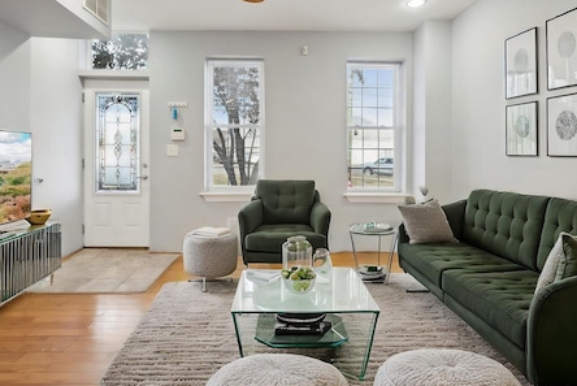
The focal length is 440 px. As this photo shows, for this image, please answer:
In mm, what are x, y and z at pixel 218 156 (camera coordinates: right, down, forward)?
(-860, -459, 5440)

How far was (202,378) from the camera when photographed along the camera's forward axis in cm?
239

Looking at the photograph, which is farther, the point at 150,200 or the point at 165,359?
the point at 150,200

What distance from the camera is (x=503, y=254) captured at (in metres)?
3.31

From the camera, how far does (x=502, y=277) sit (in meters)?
2.77

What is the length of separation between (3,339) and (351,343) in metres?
2.24

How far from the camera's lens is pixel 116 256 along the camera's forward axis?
519cm

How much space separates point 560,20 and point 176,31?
397cm

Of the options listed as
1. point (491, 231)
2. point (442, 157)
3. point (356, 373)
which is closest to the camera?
point (356, 373)

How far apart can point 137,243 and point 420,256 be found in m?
3.68

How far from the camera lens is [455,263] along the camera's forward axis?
3124 millimetres

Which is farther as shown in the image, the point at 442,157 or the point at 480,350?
the point at 442,157

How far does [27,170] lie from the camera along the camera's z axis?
3.85m

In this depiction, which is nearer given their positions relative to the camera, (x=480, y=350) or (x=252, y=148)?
(x=480, y=350)

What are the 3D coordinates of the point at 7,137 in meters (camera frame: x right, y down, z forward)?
(-2.27, -0.46, 3.55)

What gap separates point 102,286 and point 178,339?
153 centimetres

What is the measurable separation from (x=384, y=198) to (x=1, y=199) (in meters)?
3.88

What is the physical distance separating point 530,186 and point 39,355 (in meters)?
3.66

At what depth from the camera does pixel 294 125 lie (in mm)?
5270

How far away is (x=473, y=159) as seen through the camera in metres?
4.44

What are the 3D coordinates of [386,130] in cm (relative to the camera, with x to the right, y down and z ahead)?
(123, -79, 548)

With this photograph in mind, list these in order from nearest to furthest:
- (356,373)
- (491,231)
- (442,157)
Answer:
(356,373)
(491,231)
(442,157)

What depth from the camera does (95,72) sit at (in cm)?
535
